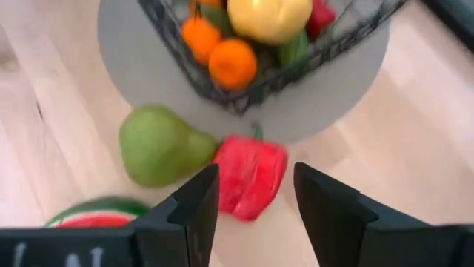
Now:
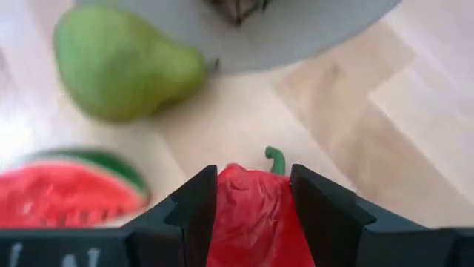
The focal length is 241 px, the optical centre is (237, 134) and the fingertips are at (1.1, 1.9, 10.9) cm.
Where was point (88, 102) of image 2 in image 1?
[143, 180]
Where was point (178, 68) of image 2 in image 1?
[200, 149]
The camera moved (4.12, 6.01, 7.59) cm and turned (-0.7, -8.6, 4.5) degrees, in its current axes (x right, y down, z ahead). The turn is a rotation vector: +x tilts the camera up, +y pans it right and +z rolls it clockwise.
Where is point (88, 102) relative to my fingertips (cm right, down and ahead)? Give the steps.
In image 1: (143, 180)
Lens distortion: small
Corrected for the turn = (143, 180) rotated by (0.7, 8.6, -4.5) degrees = (186, 181)
Disparity in x = 186 − 88 = 98 px
Pixels from centre = 186 − 237 = -51 px
Depth = (focal length × move right − pixels from centre × move ahead) / disparity = (241 × 4.12 − (-51) × 7.59) / 98 = (992.92 − (-387.09)) / 98 = 1380.01 / 98 = 14.1 cm
Right of the camera = (x − centre x) × depth / focal length = (88 − 237) × 14.1 / 241 = -8.7 cm
Down from the camera = (y − centre y) × depth / focal length = (102 − 134) × 14.1 / 241 = -1.9 cm
Offset = (right, down, depth) − fingertips = (-8.7, -1.9, 14.1) − (1.1, 1.9, 10.9) = (-9.8, -3.8, 3.2) cm
If I closed now, would that point be between the fingertips? no
